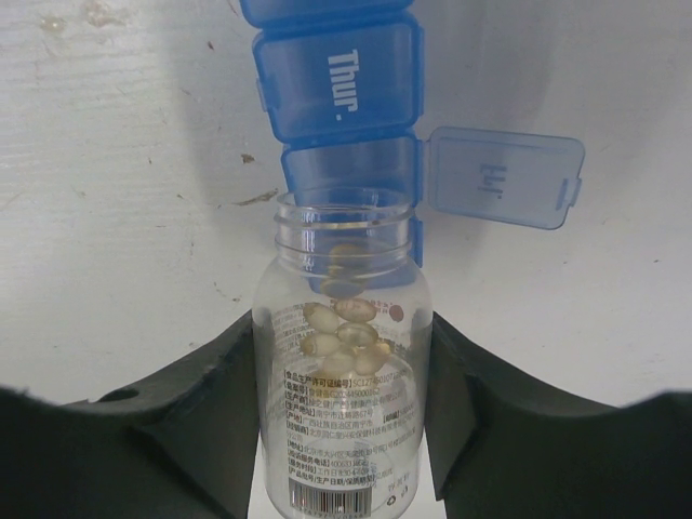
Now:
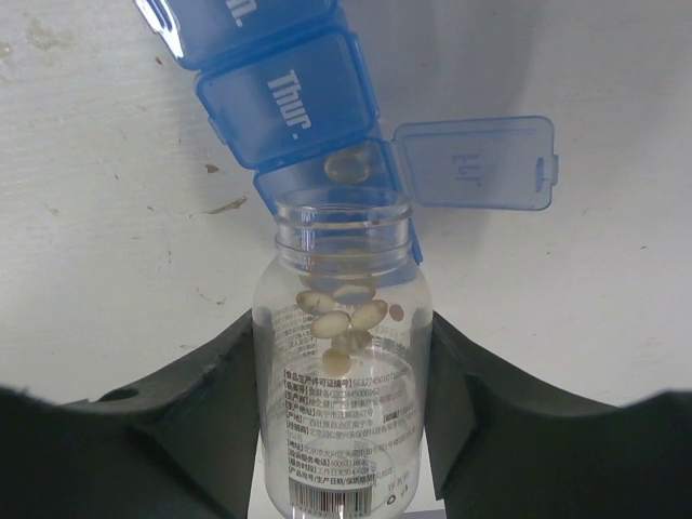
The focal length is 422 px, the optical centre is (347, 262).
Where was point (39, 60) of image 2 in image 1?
[91, 37]
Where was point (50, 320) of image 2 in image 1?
[58, 311]
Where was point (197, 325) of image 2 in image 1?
[209, 323]
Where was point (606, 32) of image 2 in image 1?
[642, 44]
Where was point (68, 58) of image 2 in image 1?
[121, 37]
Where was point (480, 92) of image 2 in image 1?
[518, 96]
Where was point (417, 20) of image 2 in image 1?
[467, 21]
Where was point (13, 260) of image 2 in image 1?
[30, 244]
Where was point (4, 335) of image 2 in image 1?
[8, 325]
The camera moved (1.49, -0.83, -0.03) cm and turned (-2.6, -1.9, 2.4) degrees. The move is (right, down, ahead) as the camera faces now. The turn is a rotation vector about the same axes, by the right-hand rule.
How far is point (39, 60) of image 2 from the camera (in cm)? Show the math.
Same point in image 1: (91, 37)
Lens distortion: small
Corrected for the turn = (91, 37) rotated by (2.6, 1.9, -2.4) degrees = (94, 27)
Parallax in x = 94 - 39 = 55 px
Pixels from centre = 94 - 347 = -253 px
Depth = (focal length · move right - pixels from centre · move ahead) / parallax = (422 · 1.49 - (-253) · (-0.03)) / 55 = (628.78 - 7.59) / 55 = 621.19 / 55 = 11.3 cm
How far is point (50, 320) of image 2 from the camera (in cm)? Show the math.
Same point in image 1: (58, 311)
Lens distortion: small
Corrected for the turn = (58, 311) rotated by (2.6, 1.9, -2.4) degrees = (81, 302)
Parallax in x = 81 - 50 = 31 px
Pixels from centre = 81 - 347 = -266 px
Depth = (focal length · move right - pixels from centre · move ahead) / parallax = (422 · 1.49 - (-266) · (-0.03)) / 31 = (628.78 - 7.98) / 31 = 620.8 / 31 = 20.0 cm
